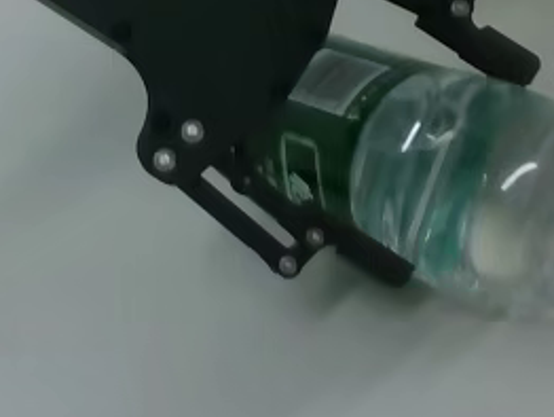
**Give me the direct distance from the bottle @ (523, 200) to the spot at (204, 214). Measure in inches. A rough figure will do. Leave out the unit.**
7

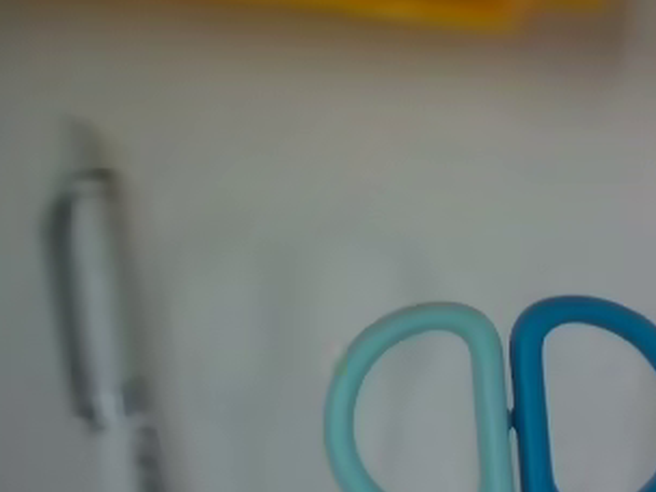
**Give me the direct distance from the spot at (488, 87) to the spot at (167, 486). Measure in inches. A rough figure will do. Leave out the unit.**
4

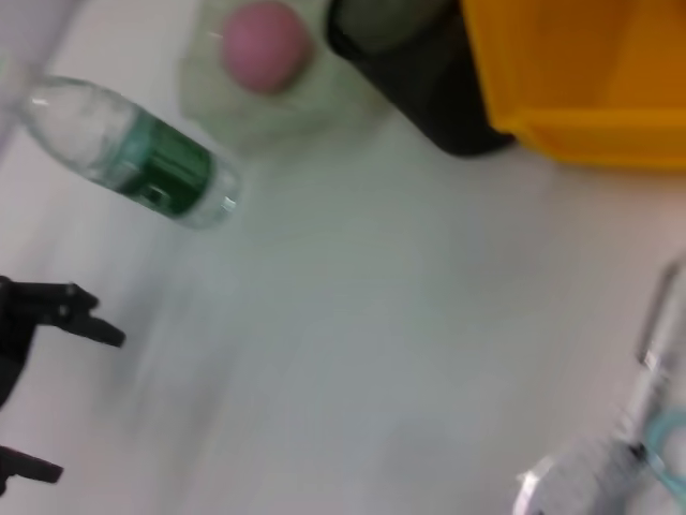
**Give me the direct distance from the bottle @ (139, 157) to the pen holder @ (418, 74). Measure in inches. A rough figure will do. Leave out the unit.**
8

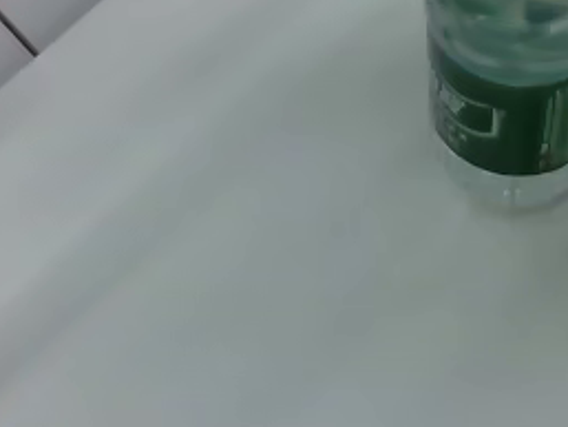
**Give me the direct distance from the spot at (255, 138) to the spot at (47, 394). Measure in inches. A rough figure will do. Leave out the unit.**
6

